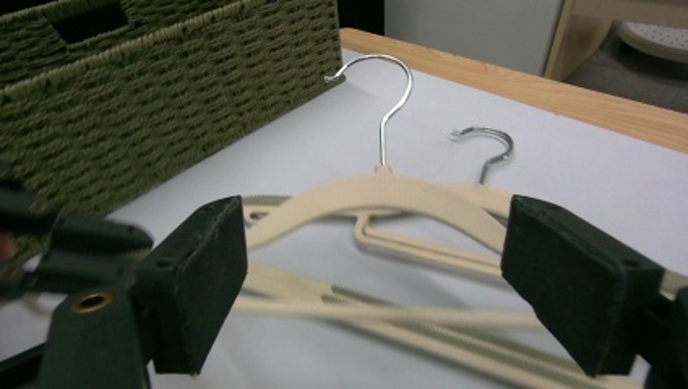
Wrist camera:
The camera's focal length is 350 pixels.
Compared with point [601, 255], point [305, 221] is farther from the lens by 10.1 cm.
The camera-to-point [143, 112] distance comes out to 29.3 cm.
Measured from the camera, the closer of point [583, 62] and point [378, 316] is point [378, 316].
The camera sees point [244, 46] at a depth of 32.5 cm.
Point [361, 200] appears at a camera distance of 17.1 cm.
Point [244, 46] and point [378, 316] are 26.6 cm apart.
